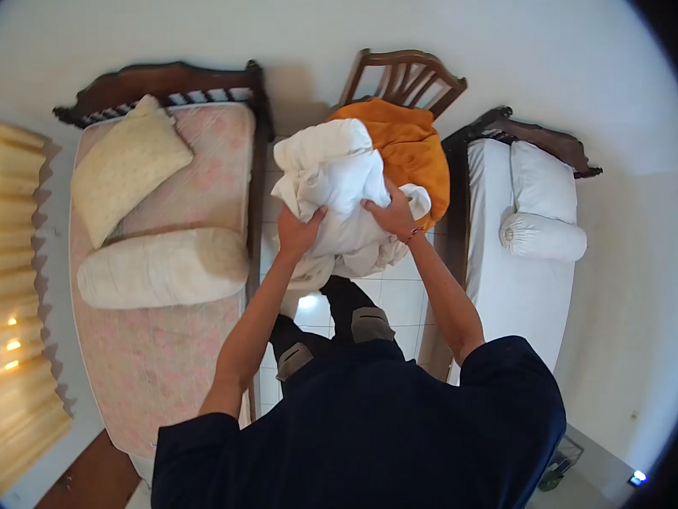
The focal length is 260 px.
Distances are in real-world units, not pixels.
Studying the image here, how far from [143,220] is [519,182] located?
5.689ft

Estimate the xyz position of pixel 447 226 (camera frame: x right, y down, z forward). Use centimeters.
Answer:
(58.9, -14.9, 131.8)

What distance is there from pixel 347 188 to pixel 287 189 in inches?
4.71

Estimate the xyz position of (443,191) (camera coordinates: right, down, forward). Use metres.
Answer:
(0.437, -0.257, 1.002)

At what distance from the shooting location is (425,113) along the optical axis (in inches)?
34.60

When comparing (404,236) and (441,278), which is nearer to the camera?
(441,278)

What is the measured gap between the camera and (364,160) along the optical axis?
0.517 meters

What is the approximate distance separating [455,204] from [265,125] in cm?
100.9

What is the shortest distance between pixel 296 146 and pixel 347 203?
0.544 ft

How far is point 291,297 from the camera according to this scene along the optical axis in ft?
4.899

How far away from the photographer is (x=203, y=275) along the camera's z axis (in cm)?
79.8

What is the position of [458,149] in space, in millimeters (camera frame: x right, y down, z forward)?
(631, -530, 1170)

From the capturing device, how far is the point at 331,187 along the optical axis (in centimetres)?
51.6

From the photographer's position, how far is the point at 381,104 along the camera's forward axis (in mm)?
850

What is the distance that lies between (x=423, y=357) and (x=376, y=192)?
144.7 centimetres

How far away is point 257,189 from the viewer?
1.035 m

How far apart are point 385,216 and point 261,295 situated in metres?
0.296

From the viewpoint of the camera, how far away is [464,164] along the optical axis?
116.4 cm

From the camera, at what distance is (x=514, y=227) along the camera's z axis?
963mm
